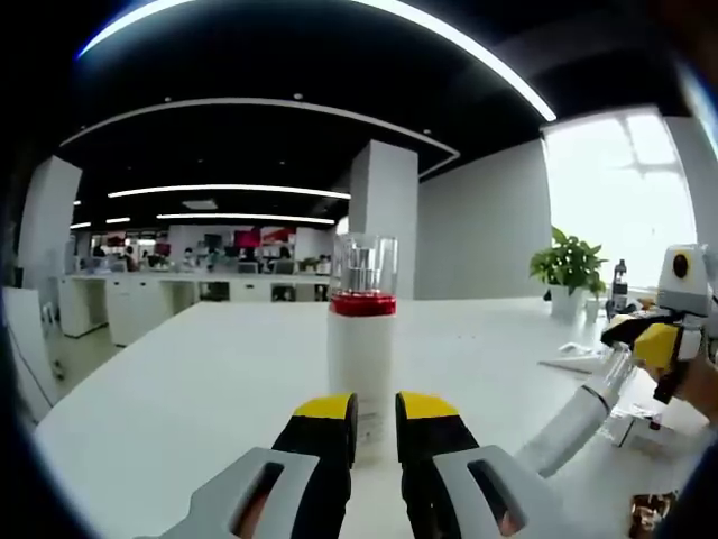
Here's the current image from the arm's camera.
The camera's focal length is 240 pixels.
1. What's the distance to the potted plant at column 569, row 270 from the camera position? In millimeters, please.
679 mm.
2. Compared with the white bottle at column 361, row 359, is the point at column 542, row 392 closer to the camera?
no
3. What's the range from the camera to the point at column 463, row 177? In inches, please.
Depth: 118.6 in.
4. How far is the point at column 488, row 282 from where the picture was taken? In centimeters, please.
Approximately 266.7 cm.
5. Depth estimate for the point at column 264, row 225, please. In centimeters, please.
Depth: 468.7 cm.
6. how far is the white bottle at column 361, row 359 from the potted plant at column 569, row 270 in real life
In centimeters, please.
Around 94.7 cm.
